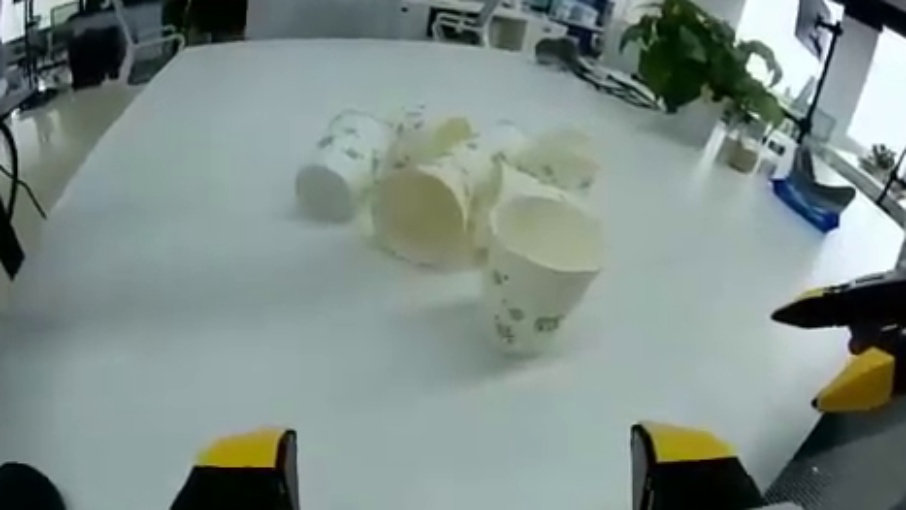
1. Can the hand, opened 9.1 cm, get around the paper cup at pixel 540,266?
yes
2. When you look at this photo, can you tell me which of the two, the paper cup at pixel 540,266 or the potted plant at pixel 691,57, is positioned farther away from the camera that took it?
Farther: the potted plant
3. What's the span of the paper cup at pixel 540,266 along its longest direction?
It's 9.6 cm long.
